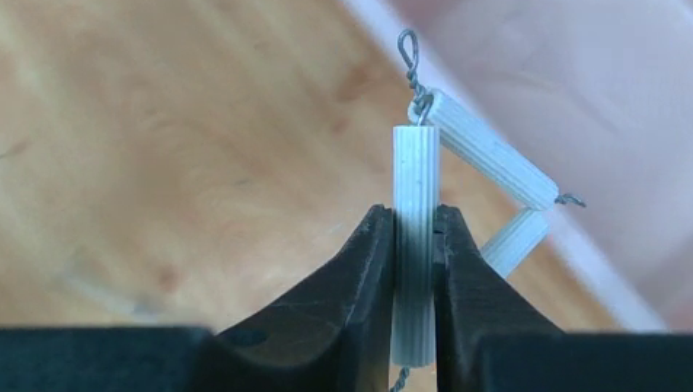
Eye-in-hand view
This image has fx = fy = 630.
Let me know the depth of the surface at (x=249, y=216).
=> ~40.8 cm
Is it the case that the surface at (x=374, y=184) lies farther from the camera than the surface at (x=511, y=165)?
=> yes
What's the range from the camera to the surface at (x=549, y=312)?
=> ~37.1 cm
What depth would a depth sensor at the camera report for the surface at (x=146, y=267)?
=> ~41.5 cm
Is the surface at (x=676, y=117) or the surface at (x=491, y=318) the nearer one?
=> the surface at (x=491, y=318)
Find the real distance, not the image one, between the surface at (x=549, y=312) and the surface at (x=676, y=117).
=> ~14.6 cm
Distance, the surface at (x=491, y=318) to the surface at (x=249, y=216)?
=> ~33.6 cm
